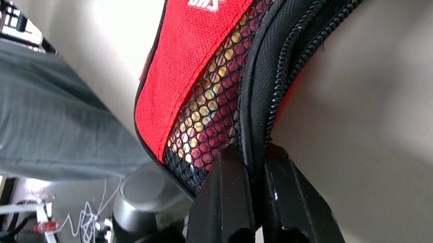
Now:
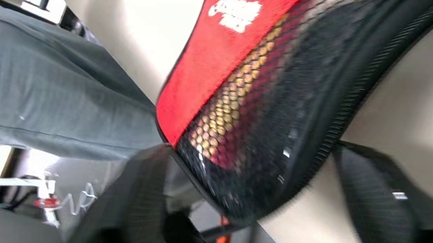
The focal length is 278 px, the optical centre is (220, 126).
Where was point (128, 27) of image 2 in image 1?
[91, 42]
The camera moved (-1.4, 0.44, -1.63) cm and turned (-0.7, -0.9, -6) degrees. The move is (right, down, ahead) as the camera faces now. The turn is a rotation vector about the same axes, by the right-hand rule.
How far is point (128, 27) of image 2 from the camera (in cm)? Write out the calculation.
In image 1: (91, 42)
Lens distortion: small
Without the rotation = (91, 42) rotated by (0.7, 0.9, 6) degrees = (105, 26)
Shift in x = 105 − 128 = -23 px
Pixels from centre = 105 − 220 = -115 px
Depth = (focal length × move right − pixels from centre × move ahead) ÷ shift = (278 × (-1.4) − (-115) × (-1.63)) ÷ (-23) = (-389.2 − 187.45) ÷ (-23) = -576.65 ÷ (-23) = 25.1 cm
